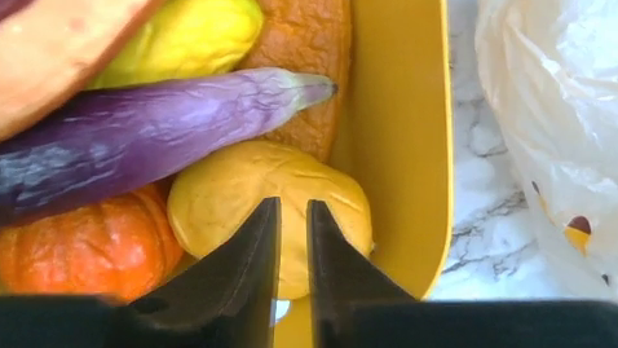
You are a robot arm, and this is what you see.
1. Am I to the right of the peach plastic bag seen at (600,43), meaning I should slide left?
Nope
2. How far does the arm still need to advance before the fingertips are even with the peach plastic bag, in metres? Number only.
0.050
